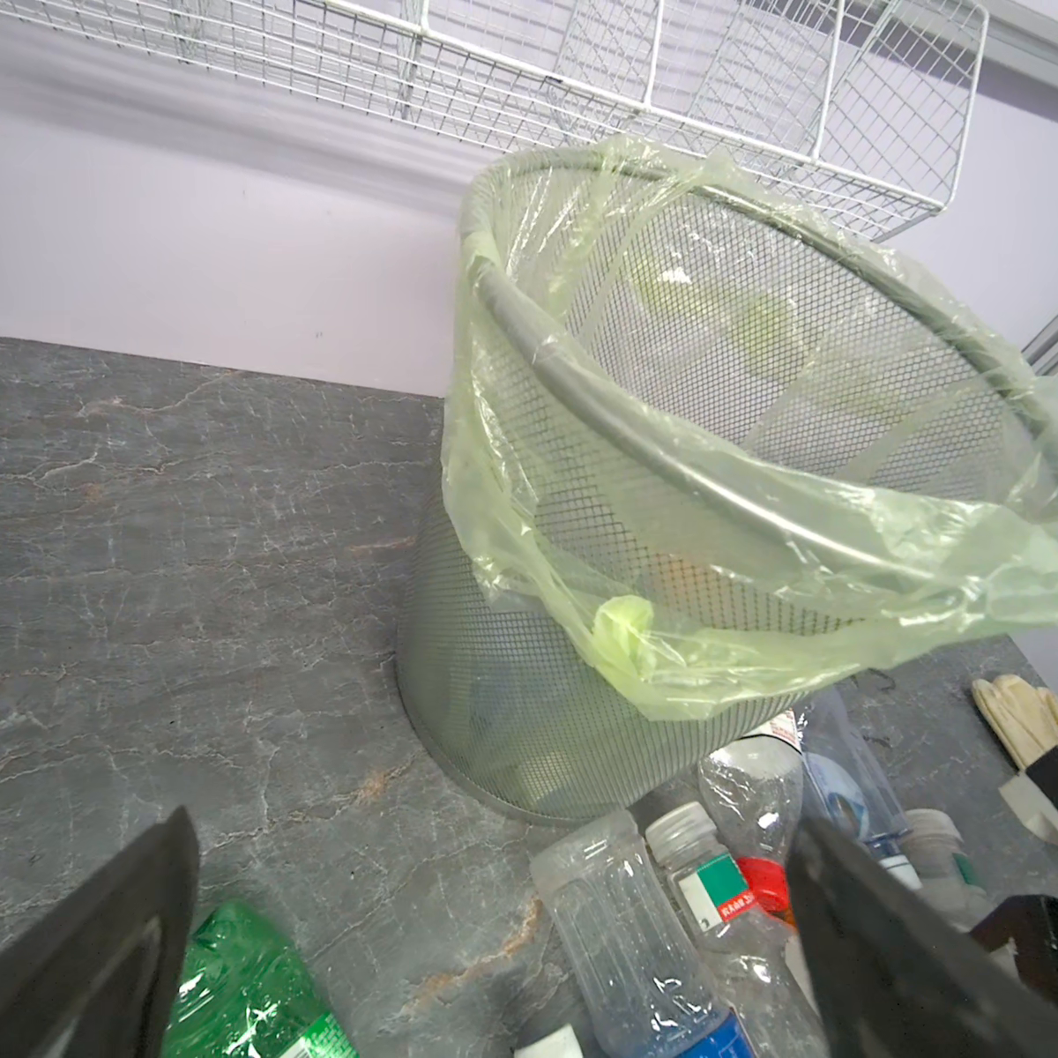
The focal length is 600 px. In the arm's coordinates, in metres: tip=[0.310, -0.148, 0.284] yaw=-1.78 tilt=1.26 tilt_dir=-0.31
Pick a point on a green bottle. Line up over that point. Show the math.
Green bottle: pixel (250, 990)
Where the gripper would land: (304, 1056)
Offset right in the picture ≈ -0.030 m
Offset up in the picture ≈ 0.019 m
Picture right, in the arm's axes = (cos(yaw), sin(yaw)) = (cos(-1.78), sin(-1.78)) = (-0.208, -0.978)
Picture up, in the arm's axes = (-sin(yaw), cos(yaw)) = (0.978, -0.208)
Move = offset right × picture right + offset up × picture up = -0.030 × (-0.208, -0.978) + 0.019 × (0.978, -0.208) = (0.025, 0.025) m
Target = tip + move = (0.310, -0.148) + (0.025, 0.025) = (0.335, -0.123) m
Length of the move = √(0.025² + 0.025²) = 0.035 m
Already lined up (within 0.02 m)? 0.035 ≥ 0.02, so no
